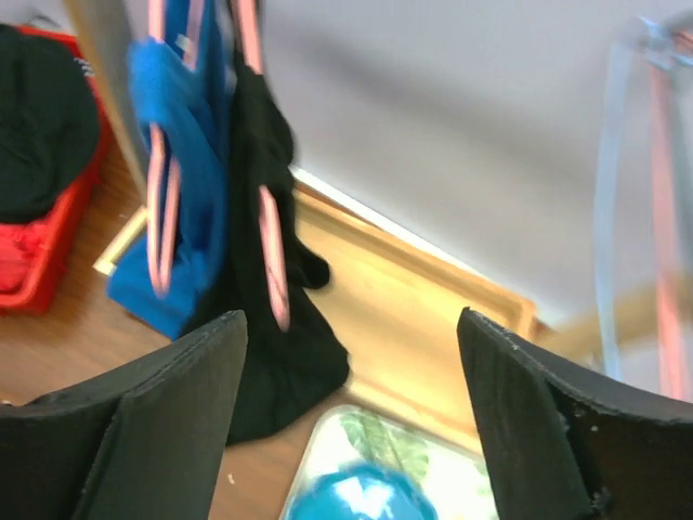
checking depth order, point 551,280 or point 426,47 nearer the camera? Point 426,47
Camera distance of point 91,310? Around 0.554 meters
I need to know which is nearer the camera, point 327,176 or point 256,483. Point 256,483
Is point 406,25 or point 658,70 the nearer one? Point 658,70
